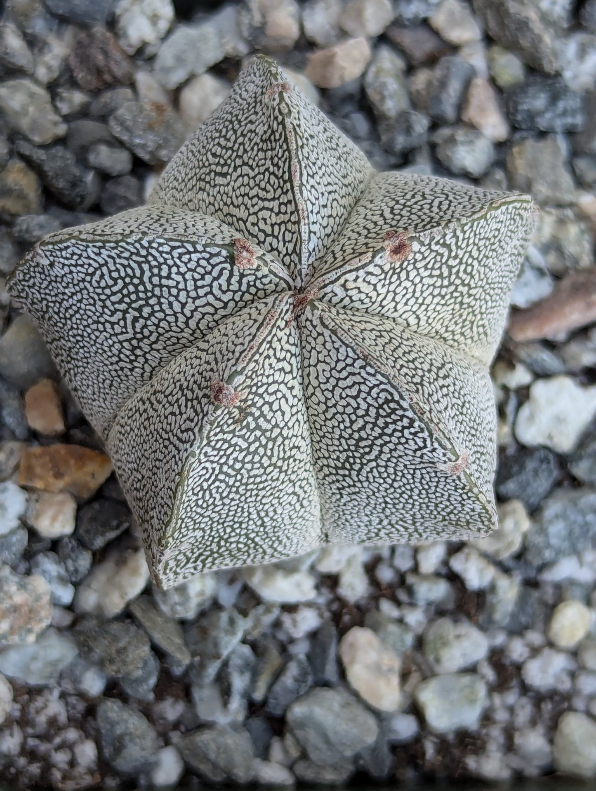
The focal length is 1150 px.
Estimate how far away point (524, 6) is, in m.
0.14
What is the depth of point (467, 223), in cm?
10.4
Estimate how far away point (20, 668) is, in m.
0.12
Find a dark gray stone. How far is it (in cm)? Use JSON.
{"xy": [62, 174], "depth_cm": 12.8}
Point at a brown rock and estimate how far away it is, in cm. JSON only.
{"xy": [64, 469], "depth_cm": 12.3}
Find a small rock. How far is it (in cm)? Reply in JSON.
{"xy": [332, 725], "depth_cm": 12.0}
